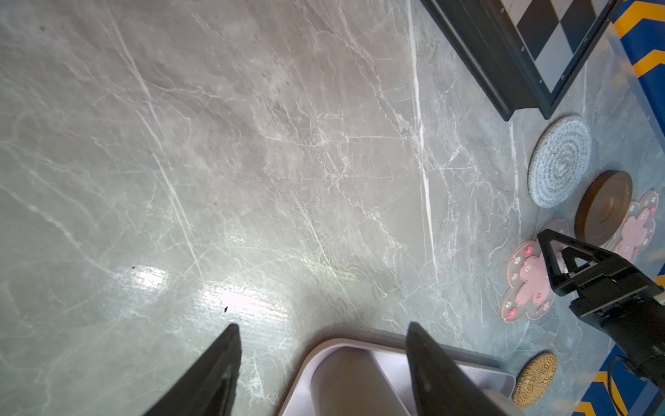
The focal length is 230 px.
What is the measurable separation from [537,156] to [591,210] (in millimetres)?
157

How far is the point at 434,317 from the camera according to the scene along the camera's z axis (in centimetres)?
28.5

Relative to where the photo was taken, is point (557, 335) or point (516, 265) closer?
point (516, 265)

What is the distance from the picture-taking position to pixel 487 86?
22.4 cm

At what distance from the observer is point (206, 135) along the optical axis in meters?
0.159

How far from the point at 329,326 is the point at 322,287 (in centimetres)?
4.3

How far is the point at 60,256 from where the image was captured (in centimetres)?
14.9

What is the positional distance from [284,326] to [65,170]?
0.189 meters

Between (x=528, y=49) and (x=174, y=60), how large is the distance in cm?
26.2

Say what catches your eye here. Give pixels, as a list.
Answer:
- whole dark-brown wooden disc coaster (604, 207)

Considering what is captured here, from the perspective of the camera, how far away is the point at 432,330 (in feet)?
0.950

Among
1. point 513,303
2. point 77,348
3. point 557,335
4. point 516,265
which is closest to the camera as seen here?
point 77,348

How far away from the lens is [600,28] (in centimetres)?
20.7

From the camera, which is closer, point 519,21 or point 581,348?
point 519,21

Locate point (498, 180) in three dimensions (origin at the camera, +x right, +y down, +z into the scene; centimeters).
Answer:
(19.9, -2.6, 26.6)

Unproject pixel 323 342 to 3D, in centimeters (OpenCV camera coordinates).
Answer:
(-0.2, 12.7, 22.9)

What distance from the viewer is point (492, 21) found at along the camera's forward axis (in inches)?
6.66

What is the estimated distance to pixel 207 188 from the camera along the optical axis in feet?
0.550
